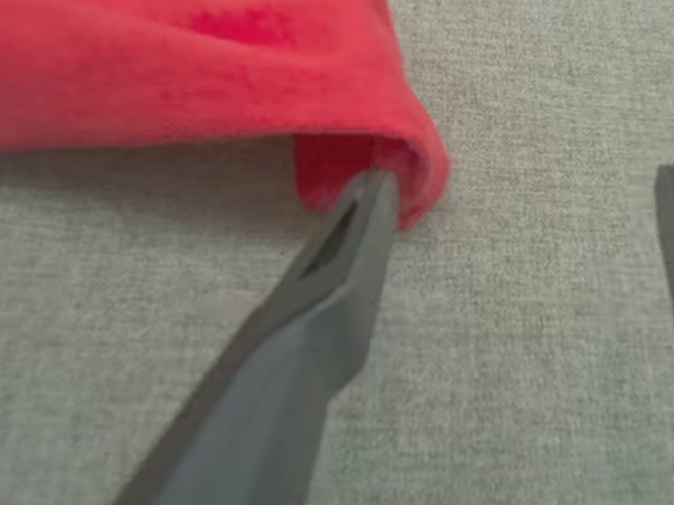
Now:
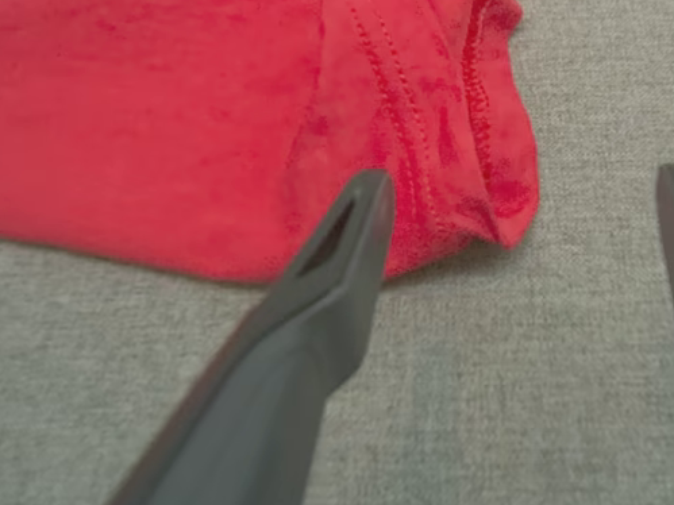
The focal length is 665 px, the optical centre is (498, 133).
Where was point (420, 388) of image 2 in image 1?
[17, 460]
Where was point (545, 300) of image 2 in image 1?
[194, 358]
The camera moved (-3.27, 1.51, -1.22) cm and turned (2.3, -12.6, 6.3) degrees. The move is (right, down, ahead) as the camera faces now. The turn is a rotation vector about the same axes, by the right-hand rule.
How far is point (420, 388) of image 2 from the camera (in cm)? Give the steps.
Same point in image 1: (17, 460)
Lens distortion: too large to triangulate
Depth ≈ 13.0 cm
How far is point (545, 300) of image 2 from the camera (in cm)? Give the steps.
Same point in image 1: (194, 358)
Lens distortion: small
Without the rotation = (194, 358) rotated by (-2.3, 12.6, -6.3) degrees = (379, 395)
Parallax in x = 379 - 545 = -166 px
Pixels from centre = 379 - 498 = -119 px
Depth = (focal length * move right - pixels from centre * move ahead) / parallax = (665 * (-3.27) - (-119) * (-1.22)) / (-166) = (-2174.55 - 145.18) / (-166) = -2319.73 / (-166) = 14.0 cm
